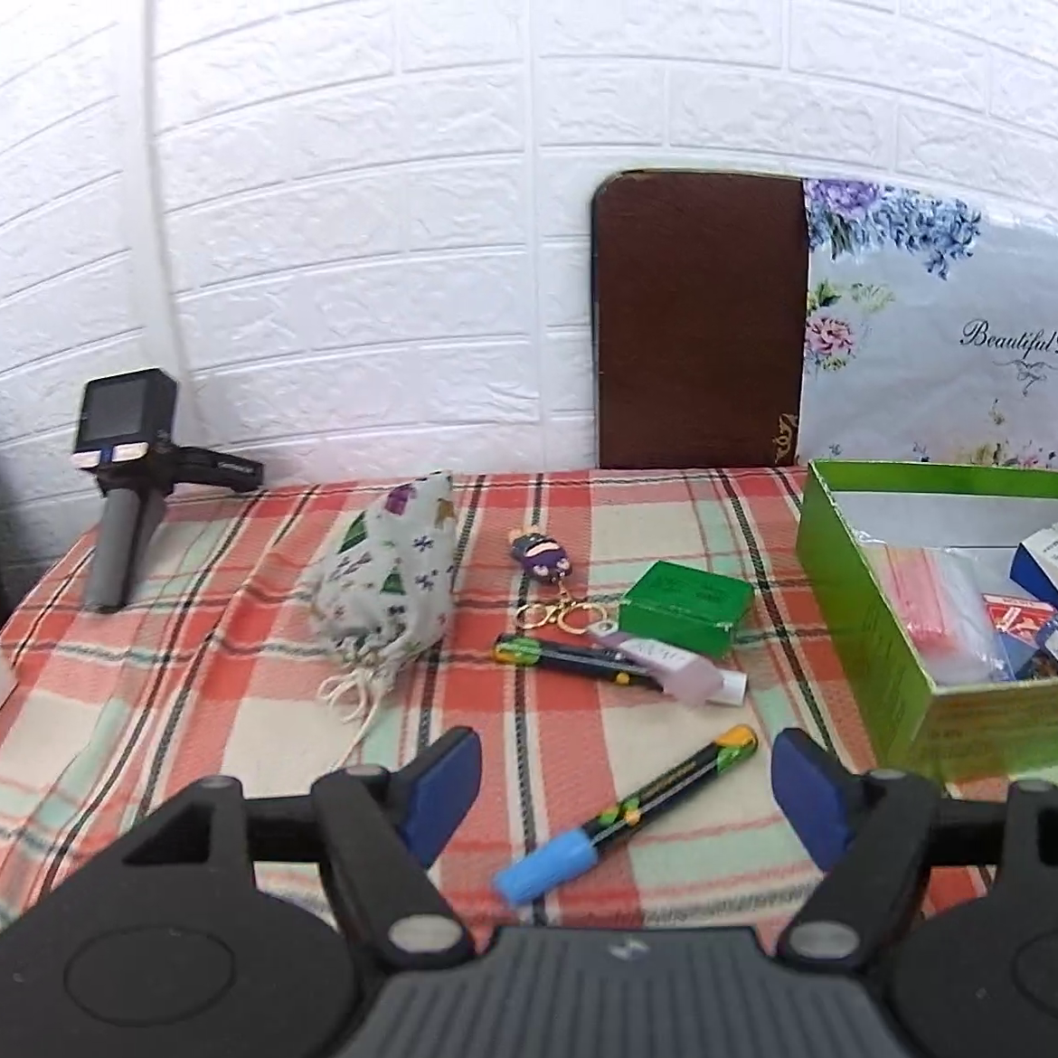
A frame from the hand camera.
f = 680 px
1. Hooking the plaid cloth at (201, 679) and towing it leftward across the picture would take it which way, away from the centre or toward the centre?
away from the centre
2. Which side of the plaid cloth at (201, 679) do I nudge, left or right, so it ends up closer to the middle of the image?
left
